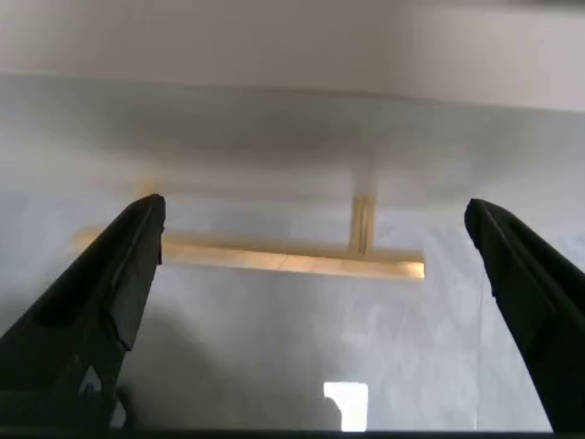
What's the distance between the surface at (460, 307) and the surface at (48, 251) (inches)? Roughly is fine. Say it as you would aloud. Answer: Twenty-five inches
So how far away from us is the surface at (234, 292) in this picture (inches)? Roughly is fine. Say it as you would aloud. Answer: Twenty-three inches
What's the distance between the surface at (155, 395) and the surface at (434, 390) (inches)? Roughly is fine. Say it as you would aloud. Answer: Sixteen inches
Tell me how far into the scene the surface at (460, 307) sits, measured from the camera. (in inches) Roughly is fine. Say it as you would aloud. Answer: Twenty-four inches
The surface at (155, 395) is how far from the camera (inches)? Roughly is fine. Say it as you would aloud. Answer: Twenty-three inches
Estimate the camera's range to the surface at (283, 417). (in inches) Roughly is fine. Say it as you would aloud. Answer: Twenty-three inches
What depth would a depth sensor at the camera report for the surface at (48, 251) (inches)? Roughly is fine. Say it as you would aloud. Answer: Twenty-four inches
